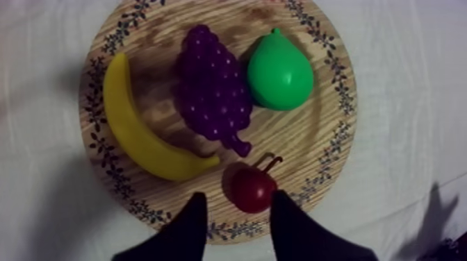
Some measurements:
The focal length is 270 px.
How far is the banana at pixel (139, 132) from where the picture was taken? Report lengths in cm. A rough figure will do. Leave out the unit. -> 25
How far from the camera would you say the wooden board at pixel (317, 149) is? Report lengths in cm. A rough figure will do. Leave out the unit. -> 31
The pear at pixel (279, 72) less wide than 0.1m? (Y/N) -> Y.
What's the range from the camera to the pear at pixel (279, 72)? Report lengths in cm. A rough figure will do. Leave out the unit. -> 25
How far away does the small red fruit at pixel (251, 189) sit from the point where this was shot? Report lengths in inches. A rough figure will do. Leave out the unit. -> 11
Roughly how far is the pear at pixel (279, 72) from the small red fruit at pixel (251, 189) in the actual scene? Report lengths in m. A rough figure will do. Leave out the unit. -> 0.12
